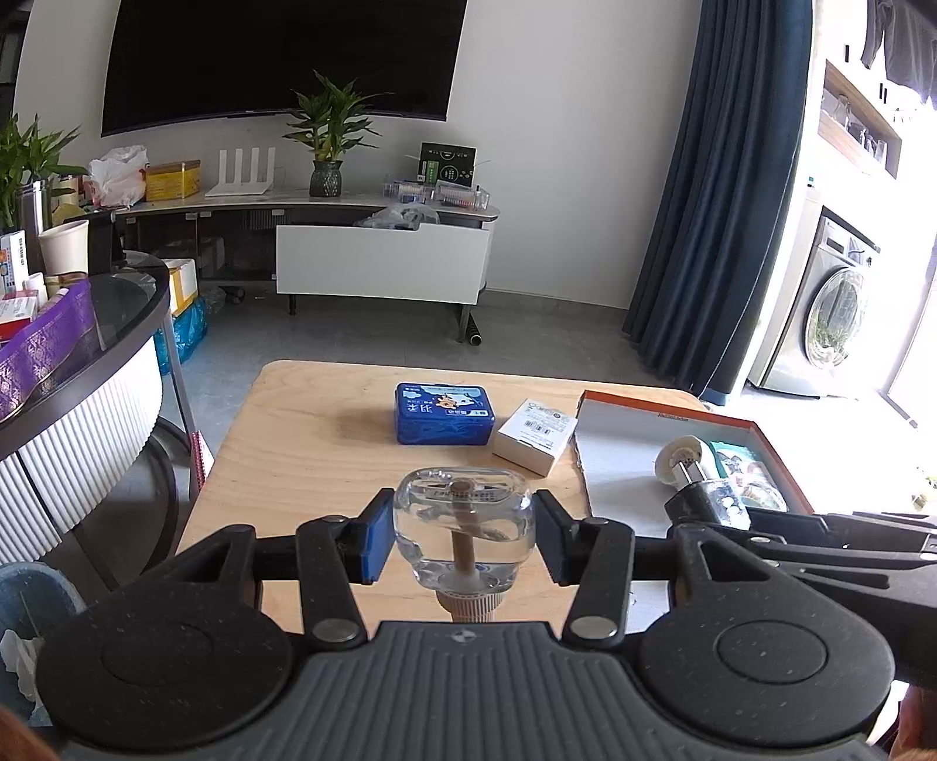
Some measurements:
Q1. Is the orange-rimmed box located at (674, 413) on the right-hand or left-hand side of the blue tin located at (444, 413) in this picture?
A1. Right

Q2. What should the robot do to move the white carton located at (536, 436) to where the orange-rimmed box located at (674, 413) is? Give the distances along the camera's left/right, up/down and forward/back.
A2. 15.7 cm to the right, then 1.9 cm up, then 4.2 cm forward

